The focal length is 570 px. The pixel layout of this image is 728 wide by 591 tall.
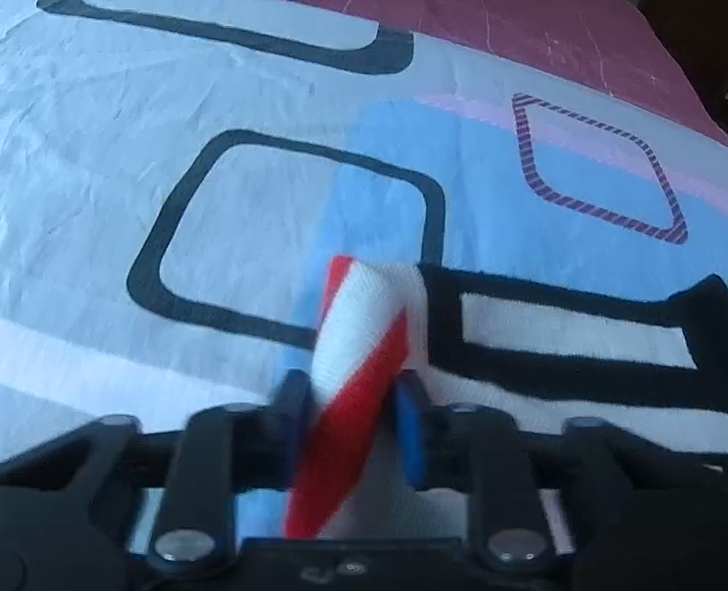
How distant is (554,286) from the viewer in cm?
21.2

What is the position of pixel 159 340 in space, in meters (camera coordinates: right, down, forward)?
(-0.061, 0.014, 0.161)

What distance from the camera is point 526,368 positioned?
0.589 ft

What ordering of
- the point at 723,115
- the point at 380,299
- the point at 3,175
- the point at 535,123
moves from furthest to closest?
the point at 723,115
the point at 535,123
the point at 3,175
the point at 380,299

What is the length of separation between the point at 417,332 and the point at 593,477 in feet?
0.322

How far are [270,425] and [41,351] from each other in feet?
0.293

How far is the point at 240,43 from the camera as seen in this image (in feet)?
0.939

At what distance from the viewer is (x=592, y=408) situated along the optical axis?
0.581 feet

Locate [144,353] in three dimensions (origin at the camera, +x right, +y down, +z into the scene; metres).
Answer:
(-0.064, 0.018, 0.156)

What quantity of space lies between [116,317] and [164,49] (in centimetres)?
17.7

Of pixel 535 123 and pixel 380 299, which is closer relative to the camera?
pixel 380 299

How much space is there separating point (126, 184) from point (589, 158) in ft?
0.797

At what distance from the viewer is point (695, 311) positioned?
8.62 inches

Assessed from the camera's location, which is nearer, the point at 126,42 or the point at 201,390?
the point at 201,390

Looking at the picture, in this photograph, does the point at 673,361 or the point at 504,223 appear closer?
the point at 673,361

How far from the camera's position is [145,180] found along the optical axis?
201 mm

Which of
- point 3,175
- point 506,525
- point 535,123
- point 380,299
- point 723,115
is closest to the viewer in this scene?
point 506,525

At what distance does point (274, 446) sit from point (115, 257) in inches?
4.26

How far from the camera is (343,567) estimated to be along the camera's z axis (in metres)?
0.059

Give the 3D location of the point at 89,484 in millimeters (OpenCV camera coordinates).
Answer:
(-39, 28, 71)

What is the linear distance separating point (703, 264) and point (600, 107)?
0.149 m

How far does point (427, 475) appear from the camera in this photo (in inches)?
3.99

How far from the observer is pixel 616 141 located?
32.0cm
